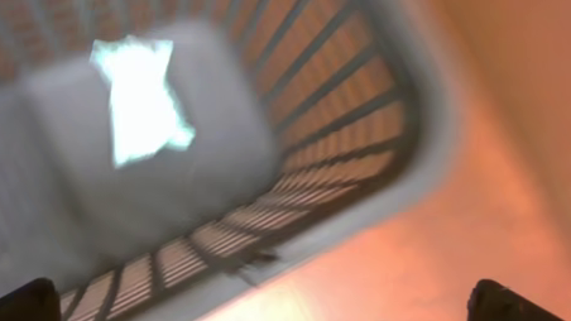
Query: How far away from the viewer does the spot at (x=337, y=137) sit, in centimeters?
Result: 36.4 cm
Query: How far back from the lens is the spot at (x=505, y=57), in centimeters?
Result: 60.1 cm
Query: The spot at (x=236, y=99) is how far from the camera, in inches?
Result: 19.0 in
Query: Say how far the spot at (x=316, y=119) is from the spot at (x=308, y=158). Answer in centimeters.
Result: 4.4 cm
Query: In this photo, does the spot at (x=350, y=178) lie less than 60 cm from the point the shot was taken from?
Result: yes
